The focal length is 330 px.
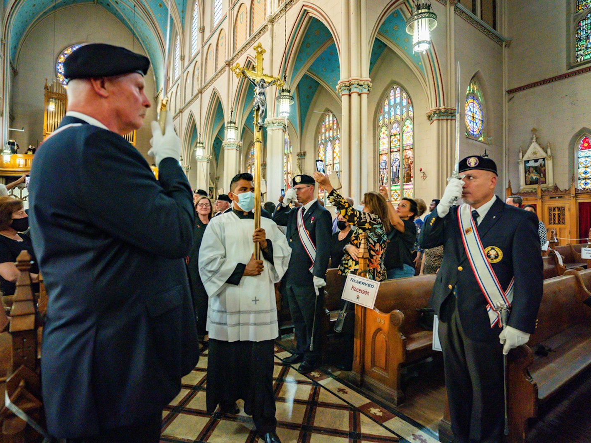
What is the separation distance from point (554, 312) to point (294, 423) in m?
2.42

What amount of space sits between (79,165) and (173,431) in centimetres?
211

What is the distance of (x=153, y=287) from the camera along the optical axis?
953mm

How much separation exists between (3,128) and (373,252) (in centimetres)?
2062

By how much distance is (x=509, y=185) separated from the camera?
39.1ft

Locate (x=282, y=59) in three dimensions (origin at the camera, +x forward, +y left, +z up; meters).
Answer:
(10.10, 0.41, 4.96)

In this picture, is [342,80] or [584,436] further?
[342,80]

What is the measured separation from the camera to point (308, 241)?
3.31m

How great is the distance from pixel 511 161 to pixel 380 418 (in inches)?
501

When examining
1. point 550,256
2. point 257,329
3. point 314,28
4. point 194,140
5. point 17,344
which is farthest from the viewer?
point 194,140

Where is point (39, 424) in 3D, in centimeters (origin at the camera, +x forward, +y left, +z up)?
(93, 74, -59)

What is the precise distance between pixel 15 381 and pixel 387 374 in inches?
100

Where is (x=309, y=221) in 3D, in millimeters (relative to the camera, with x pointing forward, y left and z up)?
(3343, -137, 4)

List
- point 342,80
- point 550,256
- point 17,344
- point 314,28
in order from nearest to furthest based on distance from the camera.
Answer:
point 17,344 → point 550,256 → point 342,80 → point 314,28

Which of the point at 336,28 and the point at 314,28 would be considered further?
the point at 314,28

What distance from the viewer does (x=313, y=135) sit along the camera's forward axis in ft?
52.1

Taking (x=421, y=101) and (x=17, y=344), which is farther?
(x=421, y=101)

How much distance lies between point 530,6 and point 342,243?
1381 cm

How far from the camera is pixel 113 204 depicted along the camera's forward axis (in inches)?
32.0

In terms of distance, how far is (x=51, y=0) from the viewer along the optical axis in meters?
19.4

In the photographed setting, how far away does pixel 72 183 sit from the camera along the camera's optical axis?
0.79 meters

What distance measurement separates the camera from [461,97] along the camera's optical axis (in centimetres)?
1090

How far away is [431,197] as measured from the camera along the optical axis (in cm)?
1059
